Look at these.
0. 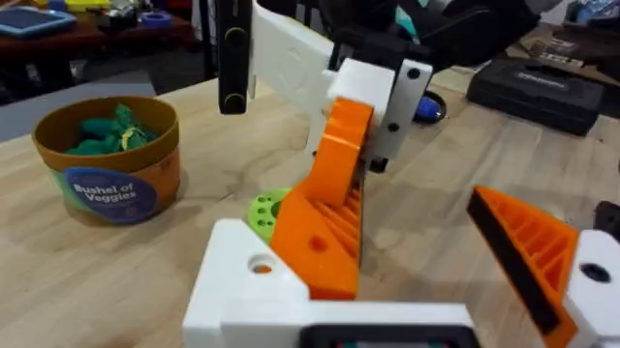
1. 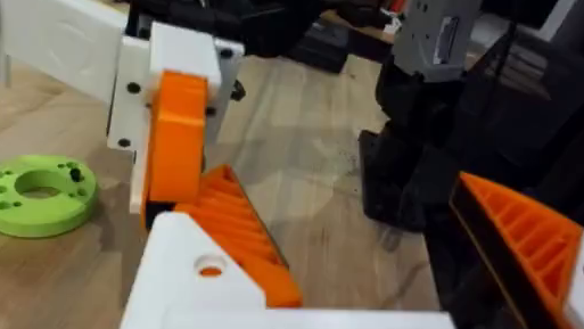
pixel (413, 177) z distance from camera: 19.3 inches
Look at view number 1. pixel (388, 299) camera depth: 14.3 inches
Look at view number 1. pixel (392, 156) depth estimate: 19.0 inches
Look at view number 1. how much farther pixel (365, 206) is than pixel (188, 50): 10.7 inches
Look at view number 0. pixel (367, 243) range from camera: 15.3 inches
